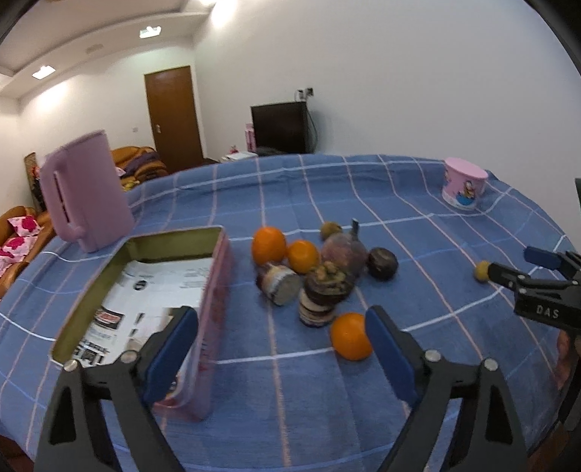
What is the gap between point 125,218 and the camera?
1.215 feet

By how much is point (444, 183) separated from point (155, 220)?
60.2 cm

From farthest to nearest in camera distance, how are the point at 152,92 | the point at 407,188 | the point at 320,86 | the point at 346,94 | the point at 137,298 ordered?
the point at 152,92
the point at 320,86
the point at 346,94
the point at 407,188
the point at 137,298

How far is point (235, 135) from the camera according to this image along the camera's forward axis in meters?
2.833

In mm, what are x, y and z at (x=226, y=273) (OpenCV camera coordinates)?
(-66, 38, 230)

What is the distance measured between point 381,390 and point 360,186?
14.87 inches

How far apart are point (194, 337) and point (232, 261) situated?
168 mm

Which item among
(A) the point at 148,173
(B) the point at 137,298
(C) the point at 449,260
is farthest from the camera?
(A) the point at 148,173

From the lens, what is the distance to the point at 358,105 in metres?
1.249

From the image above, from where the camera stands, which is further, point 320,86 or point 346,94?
point 320,86

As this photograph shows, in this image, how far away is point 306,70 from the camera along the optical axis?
1.442m

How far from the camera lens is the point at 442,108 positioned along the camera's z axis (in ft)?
2.704

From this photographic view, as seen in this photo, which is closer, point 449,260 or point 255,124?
point 449,260

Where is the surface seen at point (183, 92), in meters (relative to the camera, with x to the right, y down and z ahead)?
(-1.927, -2.678, 3.320)

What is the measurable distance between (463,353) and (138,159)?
12.352 ft

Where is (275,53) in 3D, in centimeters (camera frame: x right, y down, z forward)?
(-10.8, -164.1, 159.2)

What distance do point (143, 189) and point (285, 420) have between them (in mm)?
516

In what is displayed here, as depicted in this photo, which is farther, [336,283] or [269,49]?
[269,49]

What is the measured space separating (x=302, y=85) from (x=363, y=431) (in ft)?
6.449

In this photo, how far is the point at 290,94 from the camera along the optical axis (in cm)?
170.1

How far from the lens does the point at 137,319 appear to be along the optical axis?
19.4cm

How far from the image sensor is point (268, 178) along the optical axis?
436 mm

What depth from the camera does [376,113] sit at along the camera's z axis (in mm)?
1171
